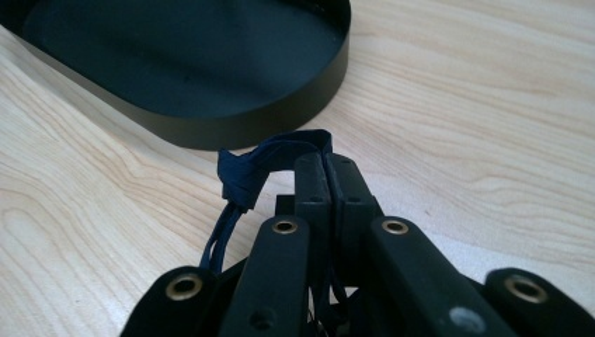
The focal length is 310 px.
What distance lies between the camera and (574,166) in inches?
5.88

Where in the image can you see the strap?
(278, 155)

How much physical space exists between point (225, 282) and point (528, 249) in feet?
0.445

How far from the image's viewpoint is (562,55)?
0.187 meters

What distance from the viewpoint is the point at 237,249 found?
13.5cm

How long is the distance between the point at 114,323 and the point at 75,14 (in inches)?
10.16

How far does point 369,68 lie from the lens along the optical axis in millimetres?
196

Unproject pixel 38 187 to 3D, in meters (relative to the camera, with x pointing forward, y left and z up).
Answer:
(0.172, 0.147, -0.011)

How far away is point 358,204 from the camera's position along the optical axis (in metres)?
0.078

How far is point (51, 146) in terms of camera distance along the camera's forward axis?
187mm

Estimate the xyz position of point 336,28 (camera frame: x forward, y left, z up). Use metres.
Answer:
(0.211, -0.027, 0.097)

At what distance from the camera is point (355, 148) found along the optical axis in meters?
0.166

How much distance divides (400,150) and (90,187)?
0.172 m

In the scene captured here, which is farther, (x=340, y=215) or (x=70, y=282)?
(x=70, y=282)

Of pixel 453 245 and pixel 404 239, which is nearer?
pixel 404 239

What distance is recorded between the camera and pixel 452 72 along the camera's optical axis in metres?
0.188

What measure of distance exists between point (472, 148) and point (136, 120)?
188 mm

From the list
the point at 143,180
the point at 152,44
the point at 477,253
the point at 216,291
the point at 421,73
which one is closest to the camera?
the point at 216,291
